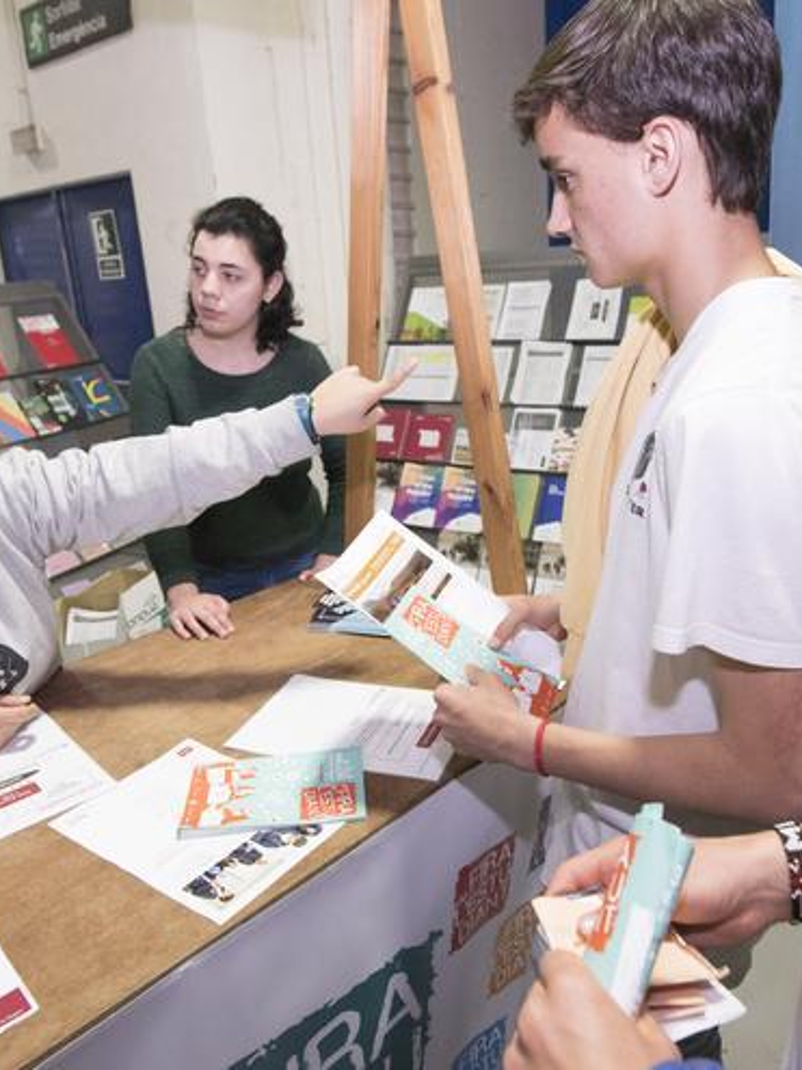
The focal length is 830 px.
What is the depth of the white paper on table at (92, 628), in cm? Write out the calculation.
Edge pixels: (65, 626), (120, 626)
Physical size ≈ 16.6 cm
Size in the image = 120 - 65 = 55 px
Depth = focal length * physical size / size in the image = 830 * 16.6 / 55 = 250.5 cm
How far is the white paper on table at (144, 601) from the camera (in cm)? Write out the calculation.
Edge pixels: (147, 571), (146, 635)
Physical size ≈ 18.6 cm
Size in the image = sqrt((147 - 146)^2 + (635 - 571)^2) = 64 px
Depth = focal length * physical size / size in the image = 830 * 18.6 / 64 = 241.2 cm
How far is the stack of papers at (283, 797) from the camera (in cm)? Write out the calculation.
Edge pixels: (182, 803), (365, 784)
Physical size ≈ 28.8 cm
Size in the image = sqrt((365 - 182)^2 + (803 - 784)^2) = 184 px
Depth = focal length * physical size / size in the image = 830 * 28.8 / 184 = 129.9 cm
